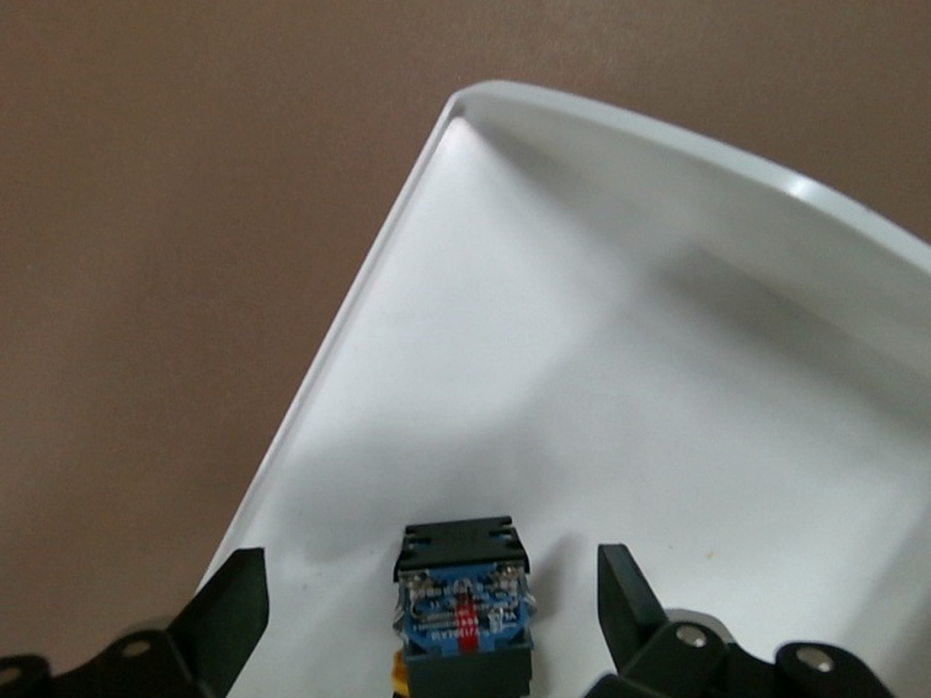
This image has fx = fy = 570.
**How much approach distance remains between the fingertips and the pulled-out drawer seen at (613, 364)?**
0.010 m

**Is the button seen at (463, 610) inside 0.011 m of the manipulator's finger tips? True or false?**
false

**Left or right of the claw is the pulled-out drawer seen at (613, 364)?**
right

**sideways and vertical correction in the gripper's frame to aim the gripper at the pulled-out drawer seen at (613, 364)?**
right: 0.054 m; up: 0.055 m

